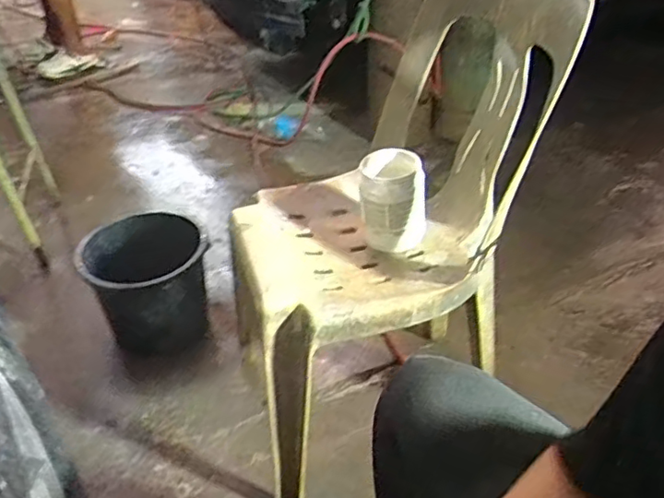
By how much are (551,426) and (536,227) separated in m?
1.16

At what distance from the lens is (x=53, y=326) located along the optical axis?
4.849ft

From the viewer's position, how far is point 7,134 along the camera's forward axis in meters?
2.35

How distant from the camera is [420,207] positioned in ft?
3.10

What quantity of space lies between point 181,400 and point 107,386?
0.21m

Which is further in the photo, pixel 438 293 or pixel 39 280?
pixel 39 280

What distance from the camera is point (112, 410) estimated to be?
123.8 centimetres

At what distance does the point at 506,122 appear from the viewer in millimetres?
939

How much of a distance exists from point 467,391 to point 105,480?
0.81 meters

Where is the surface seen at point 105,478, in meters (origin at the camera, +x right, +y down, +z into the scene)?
(-0.410, 0.415, 1.099)

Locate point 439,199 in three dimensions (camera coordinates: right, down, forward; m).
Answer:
(0.186, -0.085, 1.052)

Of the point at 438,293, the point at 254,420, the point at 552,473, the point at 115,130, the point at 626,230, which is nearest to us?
the point at 552,473

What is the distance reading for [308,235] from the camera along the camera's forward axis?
1.01 meters

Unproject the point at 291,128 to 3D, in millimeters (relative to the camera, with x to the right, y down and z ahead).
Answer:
(-140, -419, 2113)

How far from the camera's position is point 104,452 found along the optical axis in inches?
45.05

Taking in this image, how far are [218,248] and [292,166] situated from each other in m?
0.47

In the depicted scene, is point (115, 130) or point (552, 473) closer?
point (552, 473)

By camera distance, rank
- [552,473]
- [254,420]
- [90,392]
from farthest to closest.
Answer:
[90,392], [254,420], [552,473]

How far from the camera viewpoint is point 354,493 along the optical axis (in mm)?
1051

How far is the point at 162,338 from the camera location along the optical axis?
1.30 m

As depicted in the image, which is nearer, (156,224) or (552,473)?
(552,473)

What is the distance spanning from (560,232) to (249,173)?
1.01m

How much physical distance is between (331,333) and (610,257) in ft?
3.30
